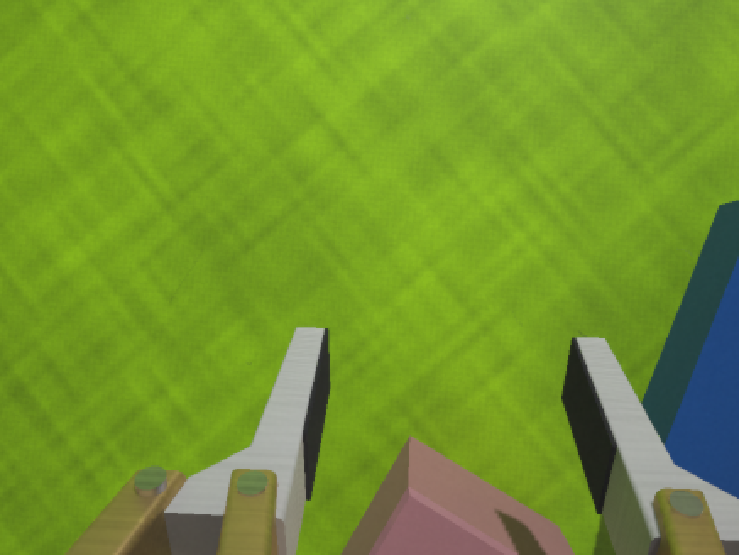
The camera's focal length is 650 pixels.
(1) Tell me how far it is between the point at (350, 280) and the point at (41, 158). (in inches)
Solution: Looks like 4.1 inches.
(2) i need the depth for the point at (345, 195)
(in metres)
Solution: Depth: 0.196 metres.
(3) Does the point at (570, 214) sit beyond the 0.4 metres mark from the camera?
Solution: No.
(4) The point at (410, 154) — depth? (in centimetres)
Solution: Roughly 19.5 centimetres from the viewpoint.
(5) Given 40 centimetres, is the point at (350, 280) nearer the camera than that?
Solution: Yes.
